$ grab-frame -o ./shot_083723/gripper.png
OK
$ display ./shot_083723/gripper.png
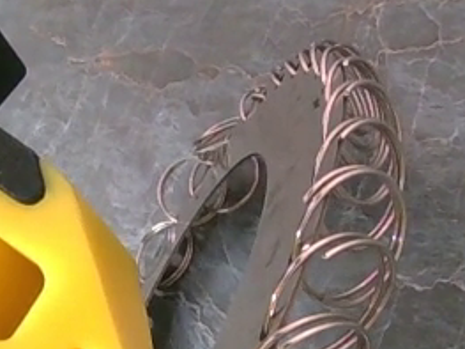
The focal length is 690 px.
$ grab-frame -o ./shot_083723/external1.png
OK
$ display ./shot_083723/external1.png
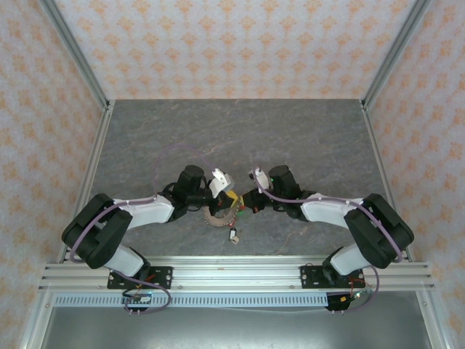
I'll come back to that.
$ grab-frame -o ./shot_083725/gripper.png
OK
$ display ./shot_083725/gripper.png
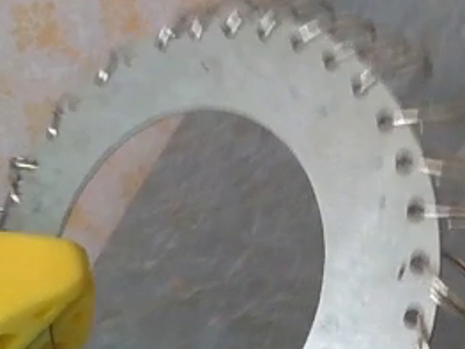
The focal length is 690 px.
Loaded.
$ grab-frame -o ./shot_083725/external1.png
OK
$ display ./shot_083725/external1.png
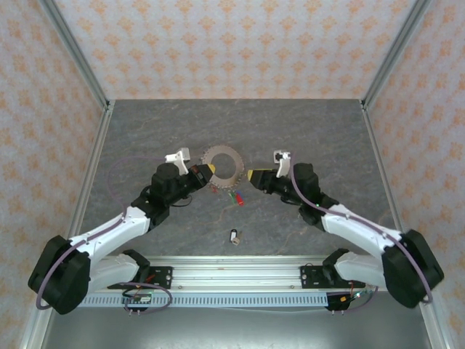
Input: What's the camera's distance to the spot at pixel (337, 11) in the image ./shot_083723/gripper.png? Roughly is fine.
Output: 9 inches
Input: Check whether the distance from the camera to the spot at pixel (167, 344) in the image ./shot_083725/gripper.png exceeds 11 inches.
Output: Yes
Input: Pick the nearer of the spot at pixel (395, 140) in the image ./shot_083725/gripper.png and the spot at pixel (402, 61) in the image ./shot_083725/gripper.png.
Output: The spot at pixel (395, 140) in the image ./shot_083725/gripper.png
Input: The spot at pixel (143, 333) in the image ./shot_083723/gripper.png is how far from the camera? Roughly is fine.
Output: 4 inches
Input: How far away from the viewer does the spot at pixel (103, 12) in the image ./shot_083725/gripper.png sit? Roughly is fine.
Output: 31 inches
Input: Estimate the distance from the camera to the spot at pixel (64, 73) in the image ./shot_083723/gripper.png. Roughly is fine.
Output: 12 inches
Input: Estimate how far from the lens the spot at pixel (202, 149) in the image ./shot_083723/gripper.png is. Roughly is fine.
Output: 9 inches
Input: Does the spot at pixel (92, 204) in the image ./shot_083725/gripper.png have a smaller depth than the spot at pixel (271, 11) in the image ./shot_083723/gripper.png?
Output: No
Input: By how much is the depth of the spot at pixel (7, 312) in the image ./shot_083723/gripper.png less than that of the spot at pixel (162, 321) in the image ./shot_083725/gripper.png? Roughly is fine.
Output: 17 inches
